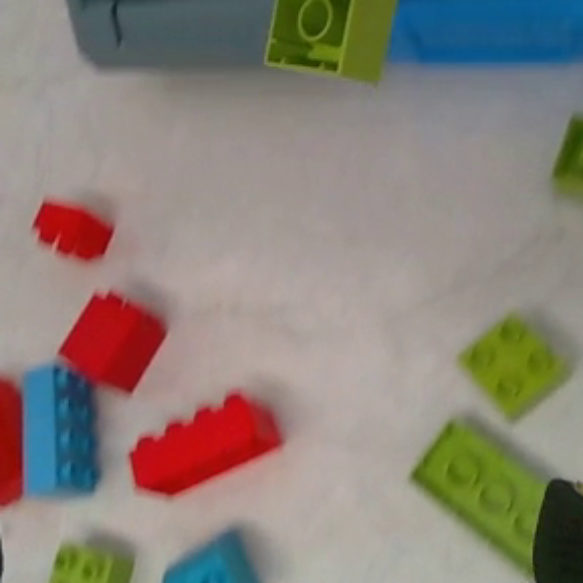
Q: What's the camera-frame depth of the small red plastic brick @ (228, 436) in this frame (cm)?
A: 34.6 cm
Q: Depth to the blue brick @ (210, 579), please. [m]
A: 0.328 m
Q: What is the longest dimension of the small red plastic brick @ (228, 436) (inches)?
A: 2.7 in
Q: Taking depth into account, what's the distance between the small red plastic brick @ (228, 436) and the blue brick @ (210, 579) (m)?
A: 0.058 m
